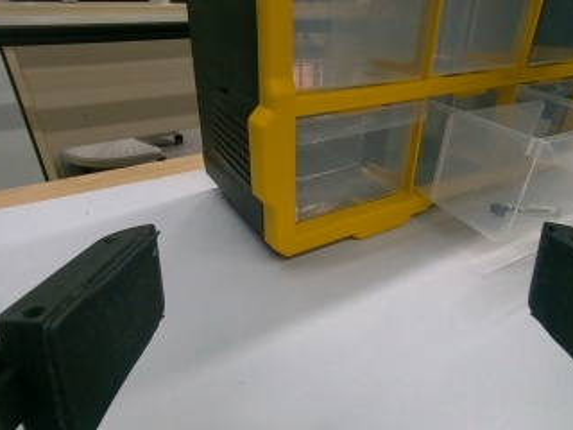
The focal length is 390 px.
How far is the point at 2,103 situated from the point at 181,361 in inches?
49.33

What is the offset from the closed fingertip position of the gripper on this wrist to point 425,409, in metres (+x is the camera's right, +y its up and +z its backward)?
(0.054, -0.089, -0.076)

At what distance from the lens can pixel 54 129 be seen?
4.118ft

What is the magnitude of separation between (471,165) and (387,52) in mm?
100

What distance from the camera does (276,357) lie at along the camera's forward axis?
218 mm

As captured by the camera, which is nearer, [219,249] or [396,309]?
[396,309]

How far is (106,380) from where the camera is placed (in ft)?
0.234

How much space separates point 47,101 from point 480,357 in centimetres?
137.0

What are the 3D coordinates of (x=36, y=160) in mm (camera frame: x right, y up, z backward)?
(-777, 170, -1239)

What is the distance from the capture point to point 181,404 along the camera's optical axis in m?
0.195

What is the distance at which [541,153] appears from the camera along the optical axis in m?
0.226

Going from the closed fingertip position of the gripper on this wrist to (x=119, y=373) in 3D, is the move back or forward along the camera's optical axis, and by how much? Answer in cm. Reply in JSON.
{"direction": "back", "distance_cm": 3.8}

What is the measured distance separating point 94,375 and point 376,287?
0.222 meters

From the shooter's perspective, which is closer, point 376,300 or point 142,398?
point 142,398

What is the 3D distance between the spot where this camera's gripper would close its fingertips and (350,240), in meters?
0.208

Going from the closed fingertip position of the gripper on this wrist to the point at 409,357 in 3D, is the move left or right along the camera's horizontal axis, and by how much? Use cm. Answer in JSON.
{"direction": "right", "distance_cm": 5.5}

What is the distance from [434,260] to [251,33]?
0.204 metres

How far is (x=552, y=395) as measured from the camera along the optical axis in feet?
0.637

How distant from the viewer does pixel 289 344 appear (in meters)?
0.226

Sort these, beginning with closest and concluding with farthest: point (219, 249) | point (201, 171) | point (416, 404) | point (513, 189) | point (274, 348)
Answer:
point (416, 404), point (274, 348), point (513, 189), point (219, 249), point (201, 171)

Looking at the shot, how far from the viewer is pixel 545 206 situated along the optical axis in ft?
0.894

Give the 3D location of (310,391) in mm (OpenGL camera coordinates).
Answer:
(13, -91, -200)

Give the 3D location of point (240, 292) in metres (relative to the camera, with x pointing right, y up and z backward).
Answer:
(-0.031, -0.053, -0.265)

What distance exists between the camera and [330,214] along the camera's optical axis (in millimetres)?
303

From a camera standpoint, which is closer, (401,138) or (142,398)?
(142,398)

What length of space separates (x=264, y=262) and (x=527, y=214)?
0.628 ft

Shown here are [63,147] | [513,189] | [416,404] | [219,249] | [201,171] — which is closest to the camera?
[416,404]
